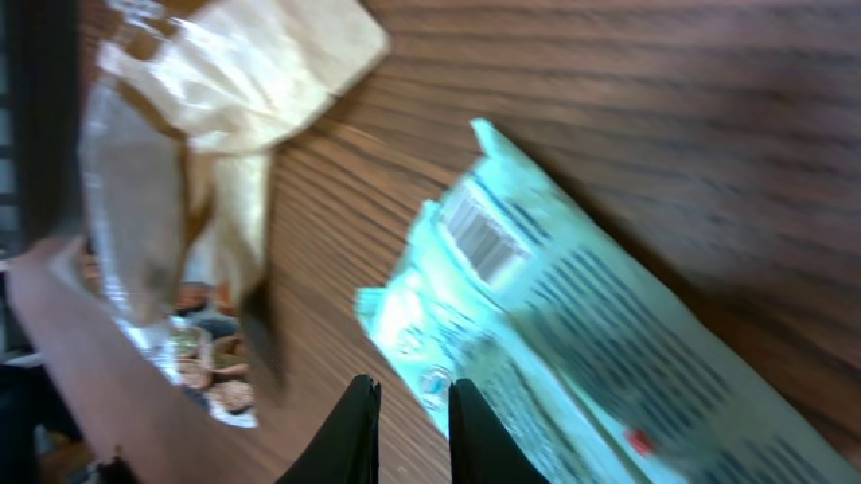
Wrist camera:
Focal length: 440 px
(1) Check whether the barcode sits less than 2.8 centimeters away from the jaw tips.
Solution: Nope.
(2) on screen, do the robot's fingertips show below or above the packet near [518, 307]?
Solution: Below.
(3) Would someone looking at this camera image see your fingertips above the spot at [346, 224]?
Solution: Nope.
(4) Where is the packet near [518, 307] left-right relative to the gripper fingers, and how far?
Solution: Right: 2.4 centimeters.
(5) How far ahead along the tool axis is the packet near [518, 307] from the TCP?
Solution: 2.4 centimeters.
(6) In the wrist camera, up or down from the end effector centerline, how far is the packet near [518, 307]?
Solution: Up: 0.8 centimeters.
